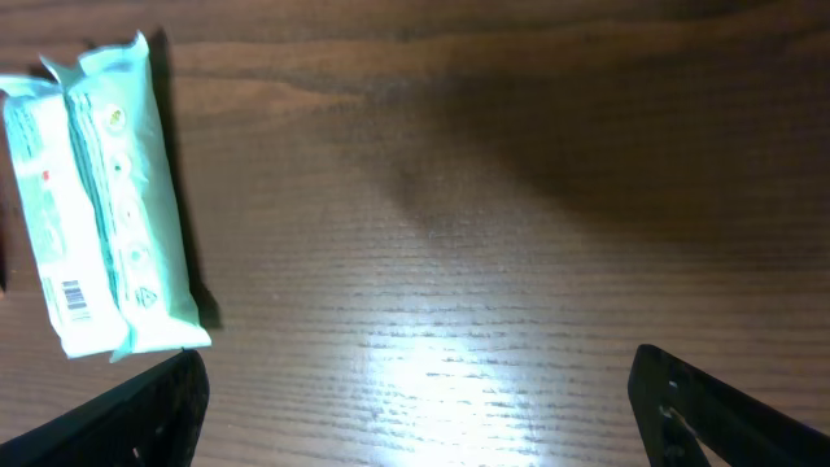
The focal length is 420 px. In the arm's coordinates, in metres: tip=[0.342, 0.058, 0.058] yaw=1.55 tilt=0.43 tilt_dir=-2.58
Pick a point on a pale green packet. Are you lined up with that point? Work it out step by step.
Pale green packet: at (82, 122)
Going straight down, the gripper lands at: (455, 310)
Offset right in the image ≈ -0.153 m
Offset up in the image ≈ 0.073 m
Image right, in the arm's axes = (cos(yaw), sin(yaw)) = (cos(1.55), sin(1.55)) = (0.021, 1.000)
Image up, in the arm's axes = (-sin(yaw), cos(yaw)) = (-1.000, 0.021)
Move = offset right · image right + offset up · image up = -0.153 · (0.021, 1.000) + 0.073 · (-1.000, 0.021) = (-0.076, -0.151) m
Target = tip + move = (0.342, 0.058) + (-0.076, -0.151) = (0.266, -0.093) m
Distance to move = √((-0.076)² + (-0.151)²) = 0.169 m
Lined up (within 0.02 m)? 0.169 ≥ 0.02, so no
